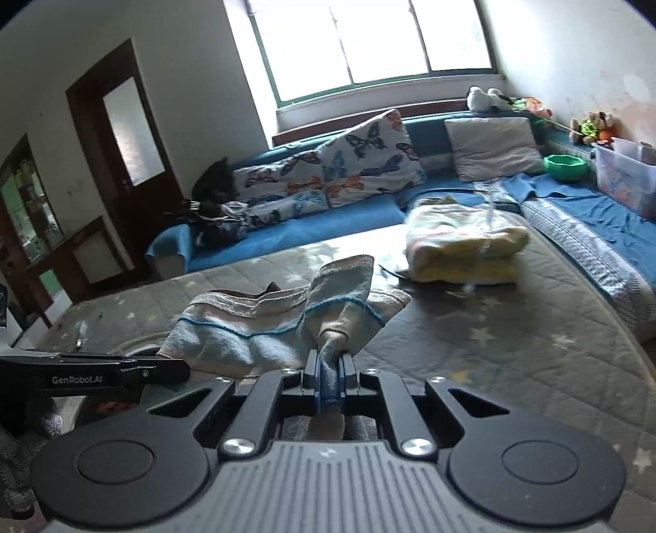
From the lens, the spot at (448,180) is about 1.62 meters away.
The segment joining the spot at (423,60) and the spot at (448,180) has a length of 1.44 meters.
Depth-wise, of the spot at (492,69) and the spot at (439,136), the nearer is the spot at (439,136).
The 3D distance between the spot at (252,101) and the spot at (310,71) comes to 0.87 meters.
Looking through the camera, the spot at (314,227) is about 1.48 meters away.
